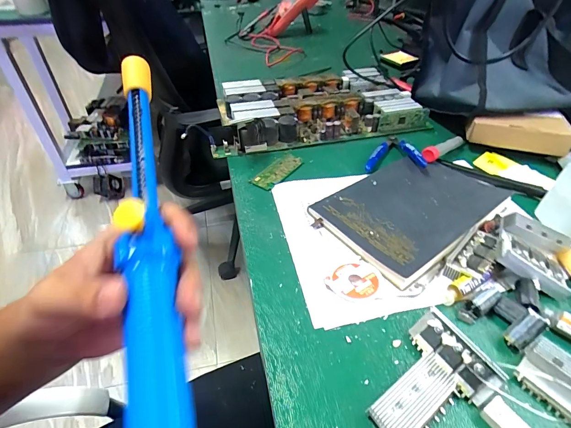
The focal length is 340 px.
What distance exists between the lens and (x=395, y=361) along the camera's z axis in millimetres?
280

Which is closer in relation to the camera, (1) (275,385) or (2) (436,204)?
(1) (275,385)

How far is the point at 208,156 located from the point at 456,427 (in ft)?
2.617

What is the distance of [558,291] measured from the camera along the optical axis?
0.324 metres

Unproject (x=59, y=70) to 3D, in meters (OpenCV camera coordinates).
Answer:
(-1.387, -0.882, 2.085)

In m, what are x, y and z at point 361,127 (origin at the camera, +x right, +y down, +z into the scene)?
(0.124, -0.141, 0.557)

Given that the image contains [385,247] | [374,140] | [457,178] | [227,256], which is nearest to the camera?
[385,247]

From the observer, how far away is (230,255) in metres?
1.286

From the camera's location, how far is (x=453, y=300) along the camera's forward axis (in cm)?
31.6

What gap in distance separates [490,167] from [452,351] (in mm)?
324

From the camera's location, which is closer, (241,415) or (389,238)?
(389,238)

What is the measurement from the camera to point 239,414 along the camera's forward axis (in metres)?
0.443

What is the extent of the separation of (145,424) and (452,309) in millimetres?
278

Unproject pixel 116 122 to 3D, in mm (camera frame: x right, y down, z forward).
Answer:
(-762, -415, 1539)

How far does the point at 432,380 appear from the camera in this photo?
25.5 cm

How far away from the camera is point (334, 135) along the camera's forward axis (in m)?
0.541

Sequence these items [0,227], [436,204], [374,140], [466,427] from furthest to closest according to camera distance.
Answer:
[0,227] → [374,140] → [436,204] → [466,427]

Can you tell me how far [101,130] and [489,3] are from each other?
1505 millimetres

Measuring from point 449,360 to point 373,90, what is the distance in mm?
504

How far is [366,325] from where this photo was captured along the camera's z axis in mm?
304

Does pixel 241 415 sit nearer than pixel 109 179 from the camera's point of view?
Yes

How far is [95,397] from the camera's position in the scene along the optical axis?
43.8 centimetres

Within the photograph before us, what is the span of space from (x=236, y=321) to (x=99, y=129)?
1.032 m
